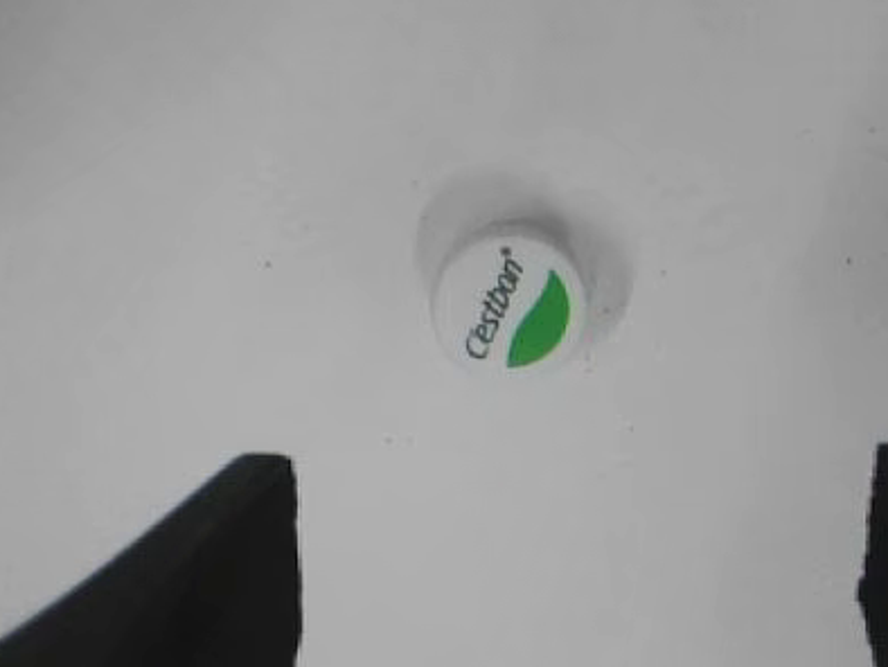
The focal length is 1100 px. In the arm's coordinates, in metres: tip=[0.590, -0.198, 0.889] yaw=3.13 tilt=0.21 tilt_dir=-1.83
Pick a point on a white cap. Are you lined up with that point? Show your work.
White cap: at (510, 303)
Spot straight below the gripper: (556, 324)
Error right in the image ~ -0.008 m
Error up in the image ~ 0.005 m
Image right, in the arm's axes = (cos(yaw), sin(yaw)) = (cos(3.13), sin(3.13)) = (-1.000, 0.012)
Image up, in the arm's axes = (-sin(yaw), cos(yaw)) = (-0.012, -1.000)
Move = error right * image right + error up * image up = -0.008 * (-1.000, 0.012) + 0.005 * (-0.012, -1.000) = (0.008, -0.005) m
Goal = tip + move = (0.590, -0.198) + (0.008, -0.005) = (0.598, -0.203) m
Length of the move = sqrt(0.008**2 + (-0.005)**2) = 0.009 m
Lined up (within 0.02 m)? 0.009 < 0.02, so yes
